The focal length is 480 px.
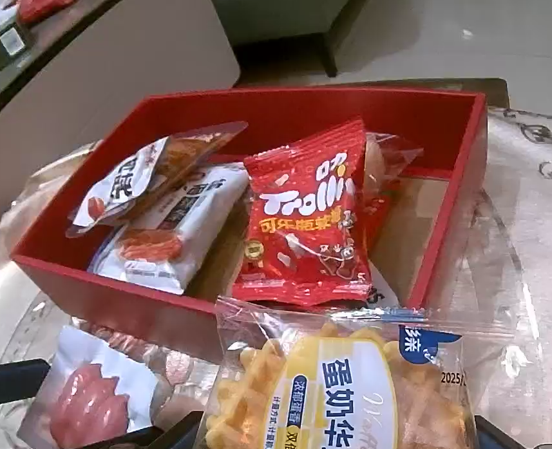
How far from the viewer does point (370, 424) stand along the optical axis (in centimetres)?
10.5

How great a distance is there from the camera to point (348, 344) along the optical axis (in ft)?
0.401

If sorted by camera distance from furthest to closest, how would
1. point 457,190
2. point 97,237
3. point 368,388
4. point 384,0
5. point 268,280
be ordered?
1. point 384,0
2. point 97,237
3. point 268,280
4. point 457,190
5. point 368,388

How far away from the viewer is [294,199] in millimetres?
262

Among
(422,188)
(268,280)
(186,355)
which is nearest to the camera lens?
(268,280)

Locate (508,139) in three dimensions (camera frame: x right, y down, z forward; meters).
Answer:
(0.172, -0.070, 0.332)

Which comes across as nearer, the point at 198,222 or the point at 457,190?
the point at 457,190

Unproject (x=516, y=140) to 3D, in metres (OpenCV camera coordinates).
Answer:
(0.177, -0.070, 0.328)

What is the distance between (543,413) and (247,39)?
0.926m

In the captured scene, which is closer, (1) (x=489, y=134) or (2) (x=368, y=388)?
(2) (x=368, y=388)

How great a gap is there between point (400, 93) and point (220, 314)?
0.679 feet

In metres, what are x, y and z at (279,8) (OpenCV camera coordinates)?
(-0.004, -0.424, 0.876)

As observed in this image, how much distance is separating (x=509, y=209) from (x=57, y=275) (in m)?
0.289

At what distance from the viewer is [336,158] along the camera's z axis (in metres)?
0.254

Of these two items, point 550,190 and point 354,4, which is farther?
point 354,4

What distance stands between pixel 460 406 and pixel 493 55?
1001 mm

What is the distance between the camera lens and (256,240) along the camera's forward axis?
0.248 meters

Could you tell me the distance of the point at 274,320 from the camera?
0.466 ft

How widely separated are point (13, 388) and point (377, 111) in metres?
0.270

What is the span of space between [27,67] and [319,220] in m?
0.436

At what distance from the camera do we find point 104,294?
0.261 metres

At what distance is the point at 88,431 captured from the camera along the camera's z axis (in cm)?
18.8

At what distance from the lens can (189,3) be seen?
73.9 centimetres
